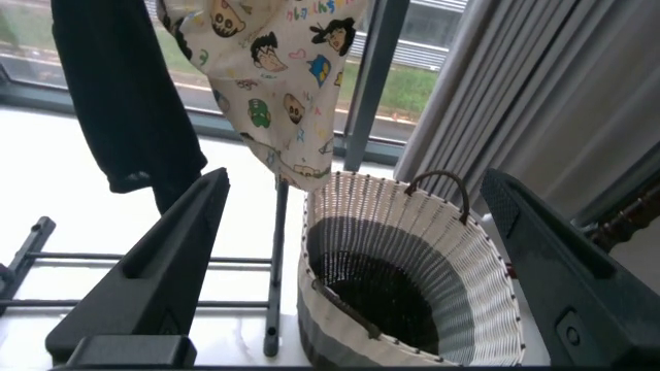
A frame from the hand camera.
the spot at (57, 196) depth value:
1077 millimeters
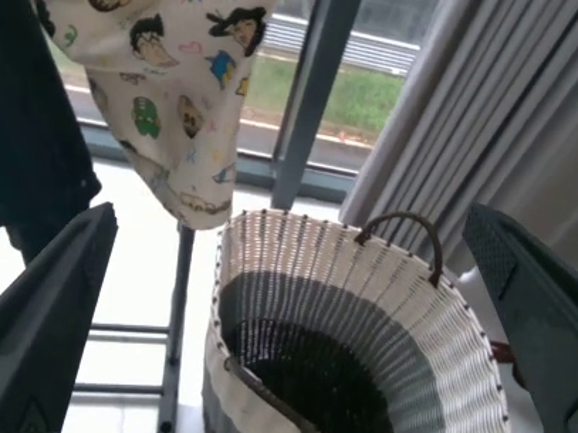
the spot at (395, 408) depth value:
872 millimeters
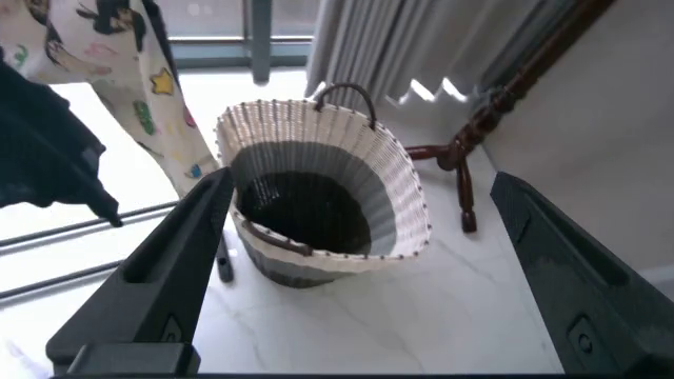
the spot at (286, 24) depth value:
1418 millimeters
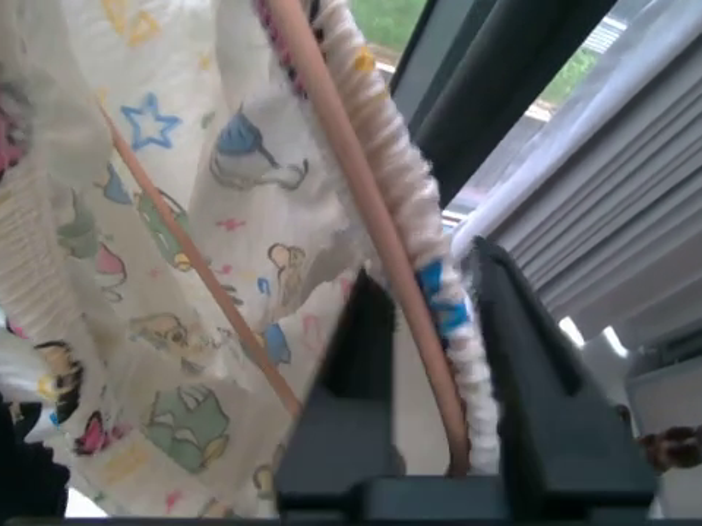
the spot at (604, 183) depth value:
766 millimeters
